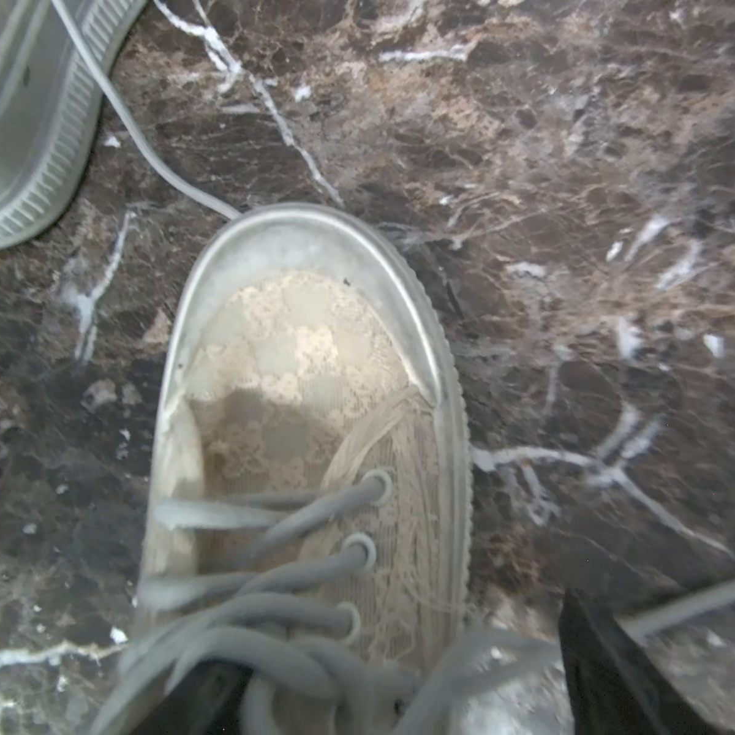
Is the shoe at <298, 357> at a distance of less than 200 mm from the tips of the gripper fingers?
yes
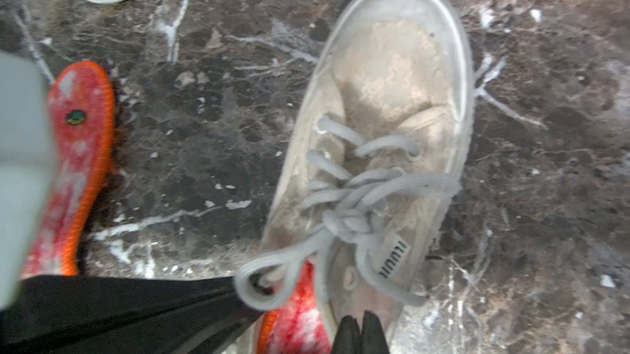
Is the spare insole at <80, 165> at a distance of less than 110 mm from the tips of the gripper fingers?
no
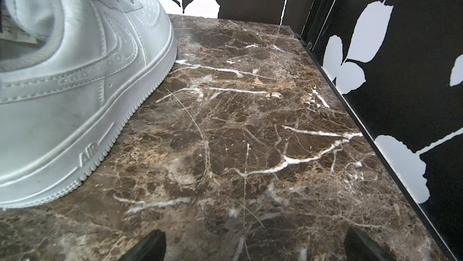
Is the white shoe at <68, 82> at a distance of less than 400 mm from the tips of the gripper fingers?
yes
